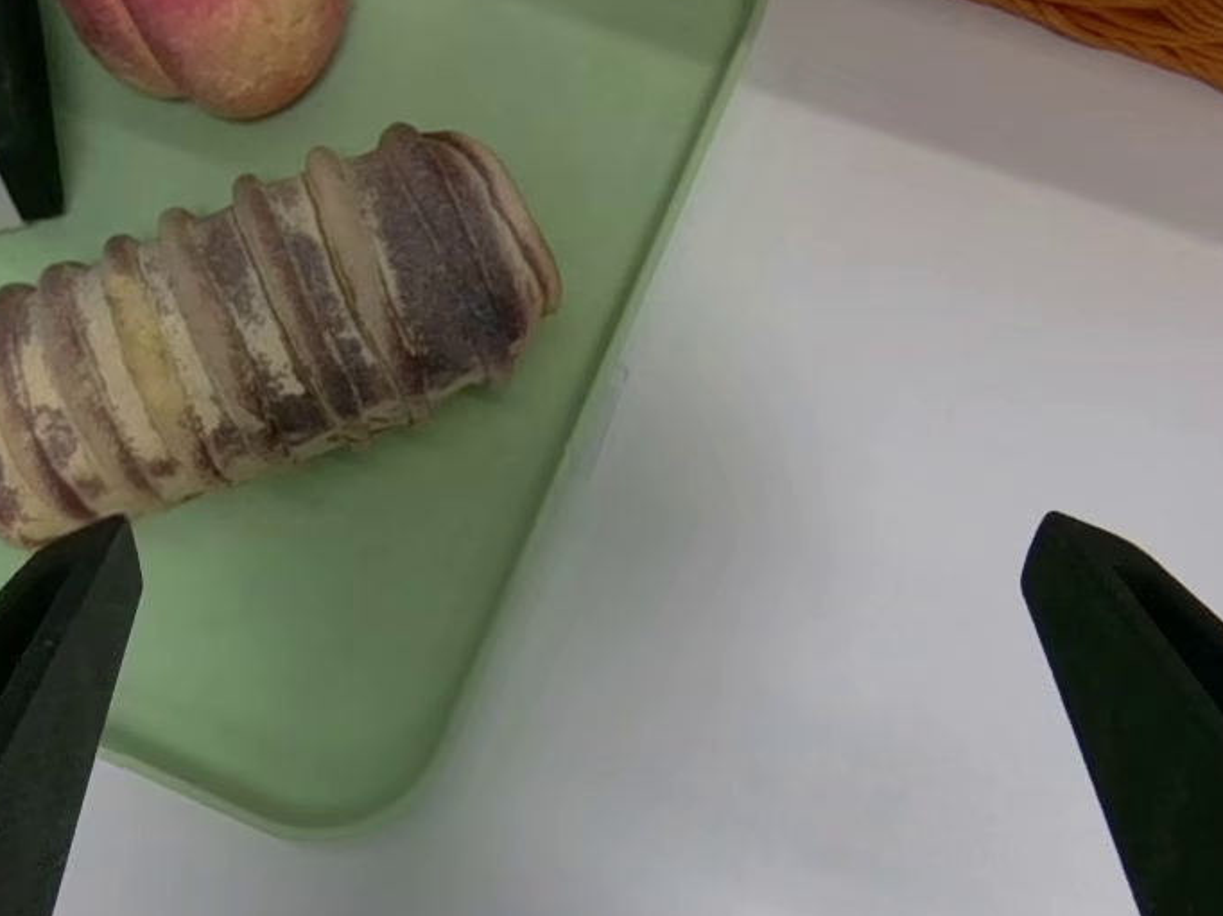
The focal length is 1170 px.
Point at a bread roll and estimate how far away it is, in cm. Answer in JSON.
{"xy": [264, 337], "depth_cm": 26.2}
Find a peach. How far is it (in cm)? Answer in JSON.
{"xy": [208, 24], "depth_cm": 26.6}
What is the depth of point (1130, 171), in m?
0.294
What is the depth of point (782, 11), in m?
0.309
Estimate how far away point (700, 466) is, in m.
0.292
